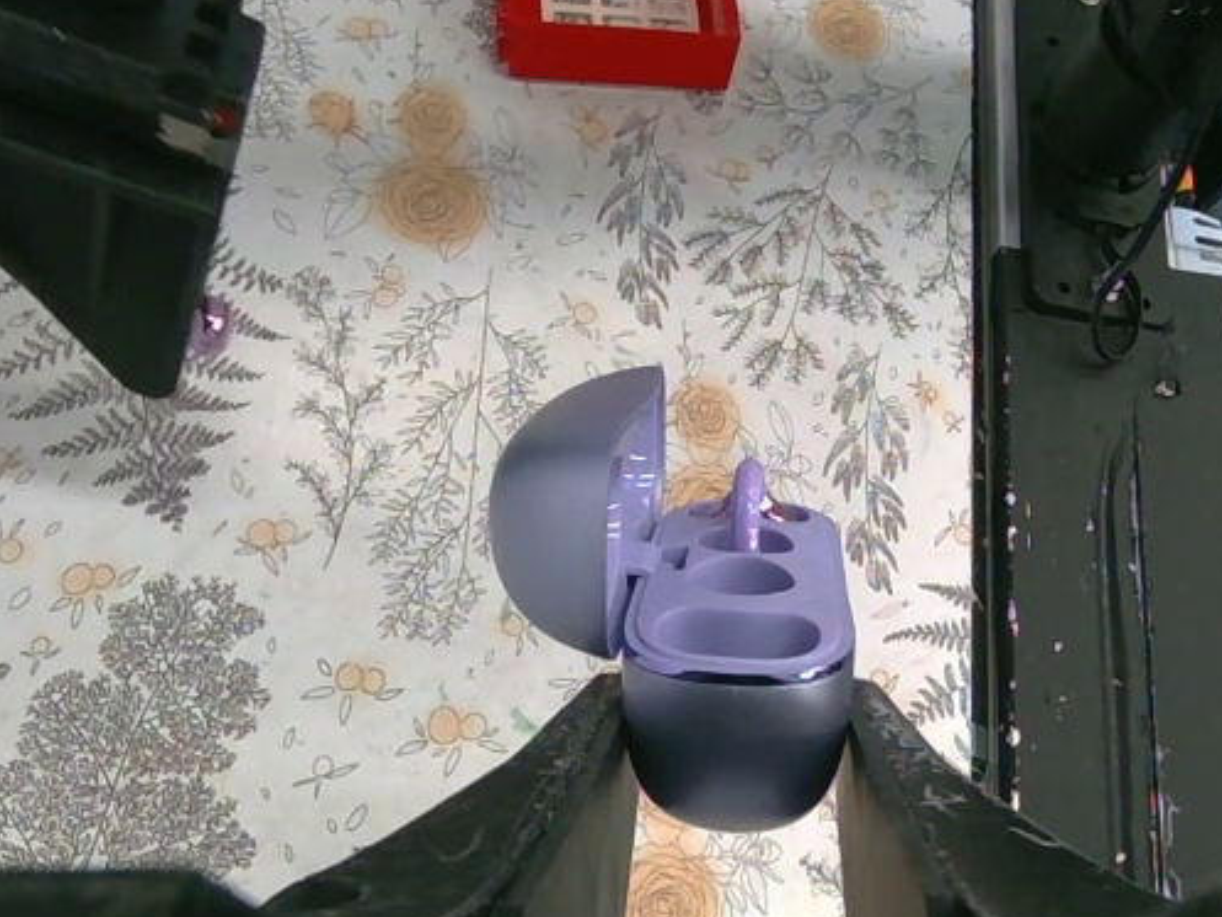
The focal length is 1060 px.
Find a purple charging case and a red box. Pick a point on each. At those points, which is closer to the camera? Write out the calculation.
Purple charging case: at (697, 593), depth ≈ 12.3 cm
Red box: at (603, 40), depth ≈ 44.4 cm
Comparison: 12.3 < 44.4
Answer: purple charging case
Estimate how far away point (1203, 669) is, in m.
0.437
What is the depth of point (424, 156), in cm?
43.2
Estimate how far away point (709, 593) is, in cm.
12.3
